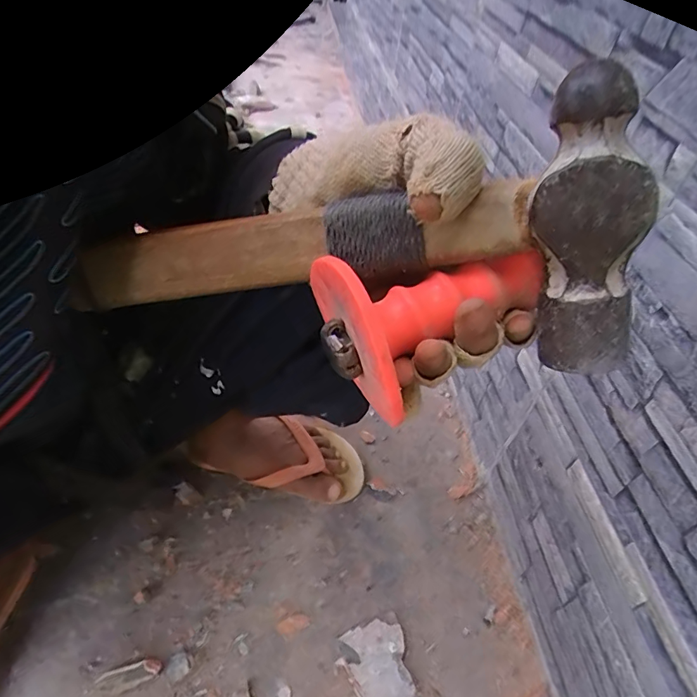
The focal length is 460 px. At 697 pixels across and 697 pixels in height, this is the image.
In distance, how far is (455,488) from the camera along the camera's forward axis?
23.13 inches

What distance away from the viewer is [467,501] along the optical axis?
0.577 m

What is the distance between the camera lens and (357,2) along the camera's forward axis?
3.580ft

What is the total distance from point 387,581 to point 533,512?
173mm

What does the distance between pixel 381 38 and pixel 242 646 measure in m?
1.019

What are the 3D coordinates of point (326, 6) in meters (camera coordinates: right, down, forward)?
(-0.073, -1.117, 1.499)

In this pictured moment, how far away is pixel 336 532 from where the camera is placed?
21.24 inches

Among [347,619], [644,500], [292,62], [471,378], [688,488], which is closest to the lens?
[688,488]

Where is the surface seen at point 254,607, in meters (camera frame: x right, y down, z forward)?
(-0.097, 0.269, 0.476)

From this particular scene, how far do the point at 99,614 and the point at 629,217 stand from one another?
0.561 meters

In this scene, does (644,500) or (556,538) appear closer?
(644,500)

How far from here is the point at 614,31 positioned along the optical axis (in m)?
0.288

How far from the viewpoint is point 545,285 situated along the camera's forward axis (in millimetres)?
189

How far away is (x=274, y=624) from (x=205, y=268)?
0.397 meters

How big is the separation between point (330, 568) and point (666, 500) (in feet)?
1.118

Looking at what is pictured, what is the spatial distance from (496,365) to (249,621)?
38.2 cm

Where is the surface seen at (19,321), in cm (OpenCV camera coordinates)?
(-16.0, -1.3, 22.4)

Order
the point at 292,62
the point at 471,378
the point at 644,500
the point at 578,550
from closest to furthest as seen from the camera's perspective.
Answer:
the point at 644,500 < the point at 578,550 < the point at 471,378 < the point at 292,62

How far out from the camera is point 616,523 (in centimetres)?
35.3

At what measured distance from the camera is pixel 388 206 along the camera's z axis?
19.3 centimetres

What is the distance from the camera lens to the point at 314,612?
0.474 metres

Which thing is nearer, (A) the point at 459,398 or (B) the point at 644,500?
(B) the point at 644,500

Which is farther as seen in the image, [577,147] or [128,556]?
[128,556]
